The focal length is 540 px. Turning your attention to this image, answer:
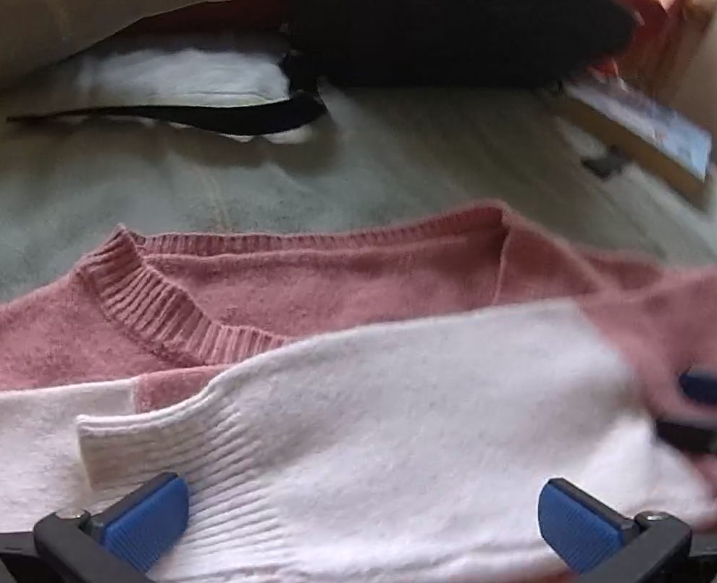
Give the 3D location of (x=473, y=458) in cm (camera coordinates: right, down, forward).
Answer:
(3.7, 5.3, 16.4)

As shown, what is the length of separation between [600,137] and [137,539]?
1.895ft

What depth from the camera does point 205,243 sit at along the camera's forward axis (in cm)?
23.2

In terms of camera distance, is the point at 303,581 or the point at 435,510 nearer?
the point at 303,581

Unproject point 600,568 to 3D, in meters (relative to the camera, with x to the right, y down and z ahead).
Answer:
(0.037, 0.041, 0.068)

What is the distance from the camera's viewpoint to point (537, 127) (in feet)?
1.520

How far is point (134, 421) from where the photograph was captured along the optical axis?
13.9 cm

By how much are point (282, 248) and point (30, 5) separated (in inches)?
10.42

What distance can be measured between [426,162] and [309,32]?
151 mm

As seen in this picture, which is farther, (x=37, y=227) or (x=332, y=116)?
(x=332, y=116)

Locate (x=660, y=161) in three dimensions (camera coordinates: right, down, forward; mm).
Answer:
(323, -149, 508)

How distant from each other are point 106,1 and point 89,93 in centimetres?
7.1

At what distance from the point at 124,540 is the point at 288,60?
1.307 feet

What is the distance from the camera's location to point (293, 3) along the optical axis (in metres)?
0.380

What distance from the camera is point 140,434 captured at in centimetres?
13.7

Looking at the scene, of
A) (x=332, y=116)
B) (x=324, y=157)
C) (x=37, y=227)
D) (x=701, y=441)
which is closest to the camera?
(x=701, y=441)

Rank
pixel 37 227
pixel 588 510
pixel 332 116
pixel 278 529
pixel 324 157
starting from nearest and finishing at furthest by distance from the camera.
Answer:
pixel 588 510 → pixel 278 529 → pixel 37 227 → pixel 324 157 → pixel 332 116

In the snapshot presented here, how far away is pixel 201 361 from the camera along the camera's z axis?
0.175m

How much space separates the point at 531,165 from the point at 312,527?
33.7 cm

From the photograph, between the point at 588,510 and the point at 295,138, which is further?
the point at 295,138

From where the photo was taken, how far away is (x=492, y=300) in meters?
0.248

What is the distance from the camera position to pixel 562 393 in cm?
18.9

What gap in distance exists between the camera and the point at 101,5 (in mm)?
313
